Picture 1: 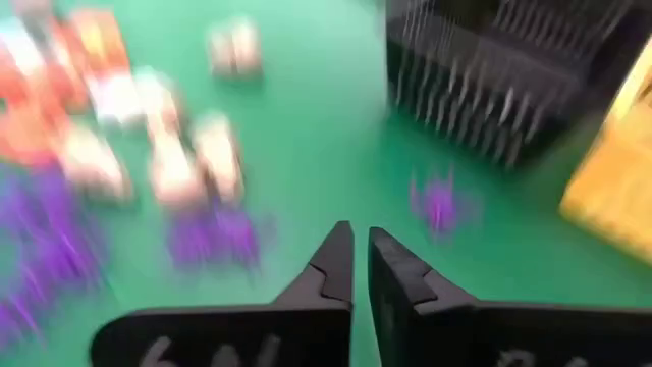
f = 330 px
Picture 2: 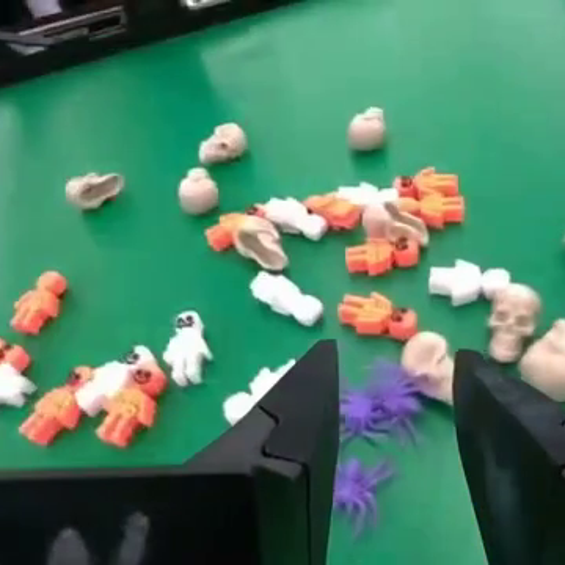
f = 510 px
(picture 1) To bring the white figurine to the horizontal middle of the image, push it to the right.
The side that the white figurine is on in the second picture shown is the left.
